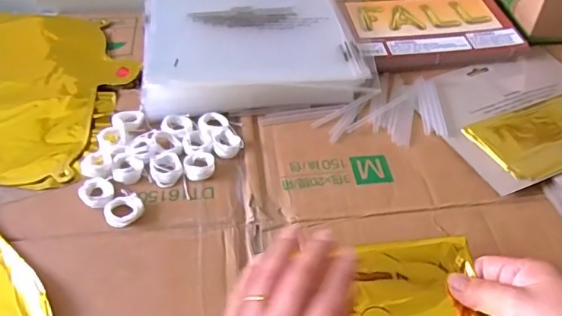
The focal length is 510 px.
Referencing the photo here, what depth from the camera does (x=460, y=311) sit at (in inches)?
13.90

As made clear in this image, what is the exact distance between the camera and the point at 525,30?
23.10 inches

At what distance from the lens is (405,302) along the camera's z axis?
14.29 inches

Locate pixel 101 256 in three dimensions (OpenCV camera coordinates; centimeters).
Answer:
(-13.7, 7.5, 39.7)

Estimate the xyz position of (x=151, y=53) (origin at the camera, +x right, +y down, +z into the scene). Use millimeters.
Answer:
(-134, -108, 535)

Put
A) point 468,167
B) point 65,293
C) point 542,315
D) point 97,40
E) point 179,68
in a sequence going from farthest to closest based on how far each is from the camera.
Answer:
point 97,40, point 179,68, point 468,167, point 65,293, point 542,315

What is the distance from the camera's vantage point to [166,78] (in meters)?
0.496

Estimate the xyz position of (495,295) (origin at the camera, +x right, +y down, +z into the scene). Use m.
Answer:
(0.136, 0.087, 0.325)

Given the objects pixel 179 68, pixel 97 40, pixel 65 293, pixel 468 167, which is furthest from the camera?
pixel 97 40

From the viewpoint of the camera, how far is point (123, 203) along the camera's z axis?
42.6cm

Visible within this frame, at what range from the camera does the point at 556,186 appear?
17.33 inches

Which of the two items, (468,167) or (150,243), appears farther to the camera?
(468,167)

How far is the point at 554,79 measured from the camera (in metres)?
0.552

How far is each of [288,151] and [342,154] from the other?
5.0cm

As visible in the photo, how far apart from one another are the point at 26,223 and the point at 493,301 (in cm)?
35.5

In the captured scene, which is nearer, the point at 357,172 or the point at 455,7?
the point at 357,172

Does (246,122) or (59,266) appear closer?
(59,266)

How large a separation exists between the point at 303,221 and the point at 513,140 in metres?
0.214

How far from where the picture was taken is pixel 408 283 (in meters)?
0.370

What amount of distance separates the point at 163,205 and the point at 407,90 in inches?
10.64

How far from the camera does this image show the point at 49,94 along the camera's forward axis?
1.707 ft

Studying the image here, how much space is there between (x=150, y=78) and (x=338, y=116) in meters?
0.185

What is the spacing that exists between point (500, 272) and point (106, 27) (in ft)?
1.642
